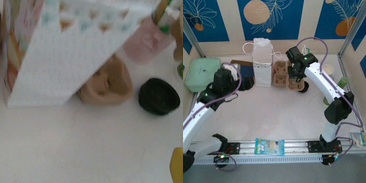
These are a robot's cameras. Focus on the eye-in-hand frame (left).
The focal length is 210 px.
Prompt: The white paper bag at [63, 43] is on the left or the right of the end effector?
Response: left

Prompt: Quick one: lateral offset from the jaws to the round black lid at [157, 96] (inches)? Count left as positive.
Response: -7.5

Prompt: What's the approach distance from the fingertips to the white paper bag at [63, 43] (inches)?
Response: 6.9

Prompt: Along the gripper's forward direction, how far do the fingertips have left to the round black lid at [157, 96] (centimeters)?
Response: 35.8

